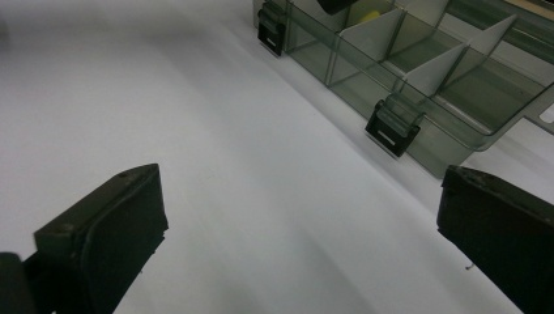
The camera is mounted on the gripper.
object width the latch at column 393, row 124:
26 mm.
